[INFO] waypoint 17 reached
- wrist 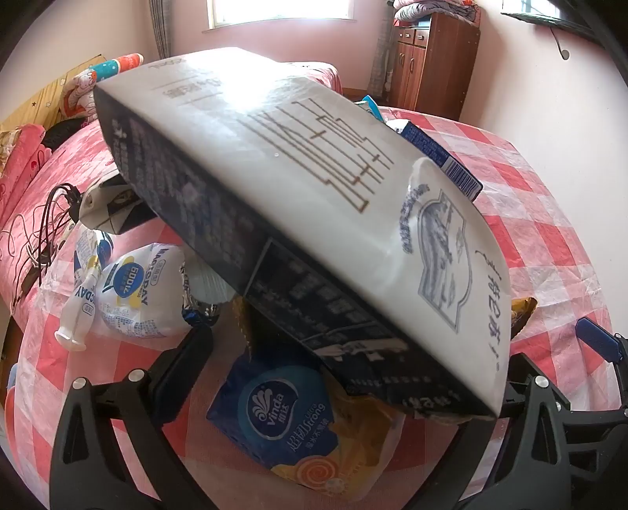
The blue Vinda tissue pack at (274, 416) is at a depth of 7.7 cm.
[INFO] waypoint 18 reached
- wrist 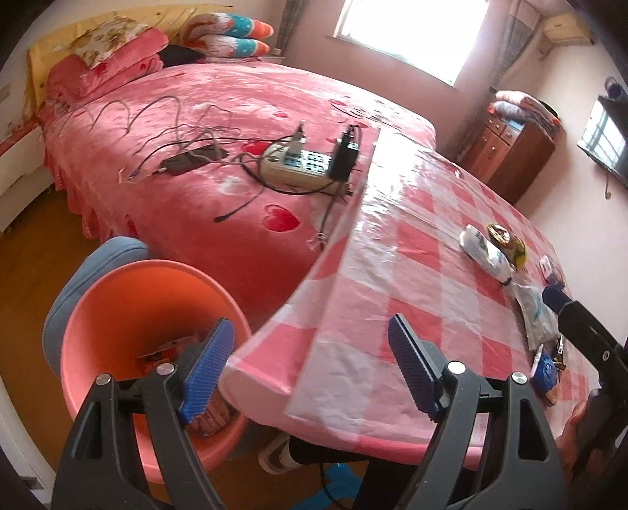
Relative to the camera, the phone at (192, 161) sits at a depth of 39.9 cm.
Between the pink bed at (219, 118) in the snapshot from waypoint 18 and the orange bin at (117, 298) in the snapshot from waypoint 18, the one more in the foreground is the orange bin.
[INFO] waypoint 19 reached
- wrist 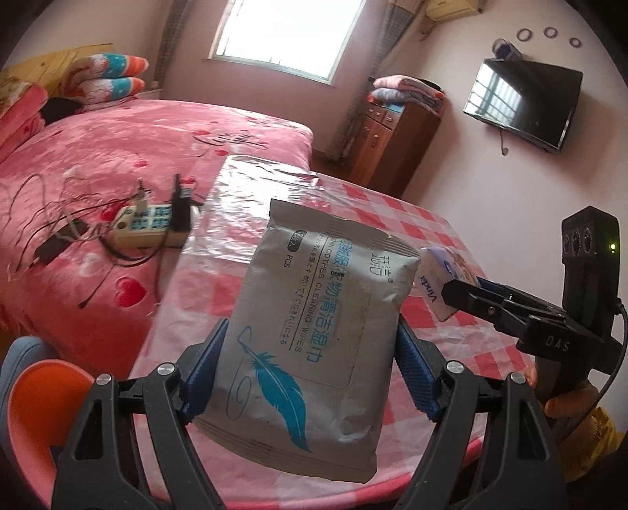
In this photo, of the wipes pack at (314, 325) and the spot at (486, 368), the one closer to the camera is the wipes pack at (314, 325).
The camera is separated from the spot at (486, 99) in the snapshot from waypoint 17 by 78.7 cm.
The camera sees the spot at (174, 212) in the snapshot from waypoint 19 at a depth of 34.5 cm.
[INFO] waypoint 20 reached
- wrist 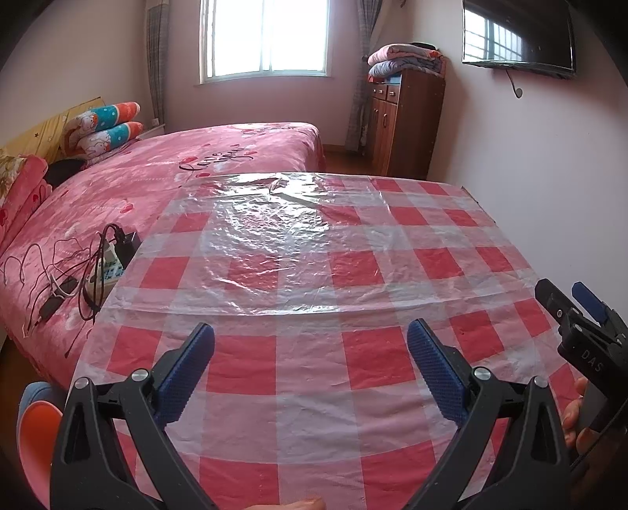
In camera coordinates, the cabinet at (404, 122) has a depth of 129.6 cm.
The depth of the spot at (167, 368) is 7.0 cm.
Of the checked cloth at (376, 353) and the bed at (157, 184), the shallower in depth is the checked cloth.
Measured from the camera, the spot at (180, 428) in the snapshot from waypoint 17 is 8.3 cm away.
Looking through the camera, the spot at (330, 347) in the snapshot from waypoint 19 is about 9.3 cm away.
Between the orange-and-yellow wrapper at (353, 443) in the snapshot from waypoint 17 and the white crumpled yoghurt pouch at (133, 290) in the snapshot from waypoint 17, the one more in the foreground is the orange-and-yellow wrapper.
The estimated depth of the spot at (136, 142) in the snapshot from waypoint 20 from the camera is 148.6 cm.
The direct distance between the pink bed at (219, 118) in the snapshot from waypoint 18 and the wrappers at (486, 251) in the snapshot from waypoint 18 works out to 69.0 cm.
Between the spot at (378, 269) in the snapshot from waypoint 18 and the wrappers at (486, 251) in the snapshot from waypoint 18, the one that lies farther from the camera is the wrappers at (486, 251) in the snapshot from waypoint 18.
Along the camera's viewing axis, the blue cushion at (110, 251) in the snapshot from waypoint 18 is 24.9 cm out.
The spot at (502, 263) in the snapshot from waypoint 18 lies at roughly 23.6 cm from the camera.
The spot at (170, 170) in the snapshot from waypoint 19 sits 56.6 cm from the camera.
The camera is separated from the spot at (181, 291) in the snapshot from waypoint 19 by 21.4 cm.
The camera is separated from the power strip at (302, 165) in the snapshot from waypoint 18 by 42.1 cm.
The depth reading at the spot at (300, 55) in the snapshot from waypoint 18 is 211.3 cm.
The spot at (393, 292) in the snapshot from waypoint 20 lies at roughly 24.1 cm from the camera.
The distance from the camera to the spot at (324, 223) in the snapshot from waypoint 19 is 12.7 cm.
